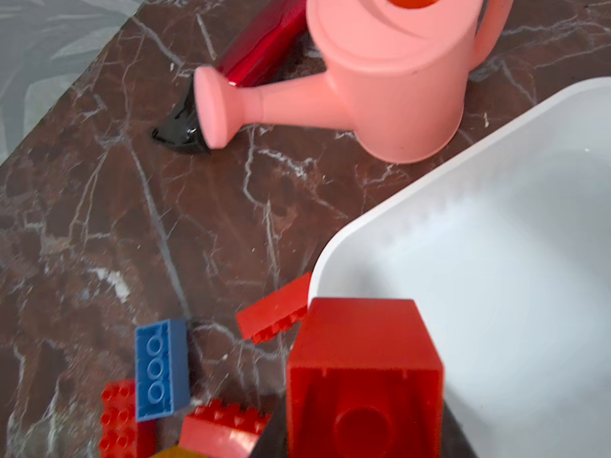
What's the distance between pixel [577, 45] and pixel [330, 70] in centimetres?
21.4 centimeters

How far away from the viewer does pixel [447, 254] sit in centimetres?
23.8 centimeters

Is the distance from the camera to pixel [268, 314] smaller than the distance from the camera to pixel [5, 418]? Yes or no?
yes

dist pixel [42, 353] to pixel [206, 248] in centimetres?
18.1 centimeters

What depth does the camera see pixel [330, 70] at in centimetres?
19.5 centimeters

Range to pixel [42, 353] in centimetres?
35.7 centimeters

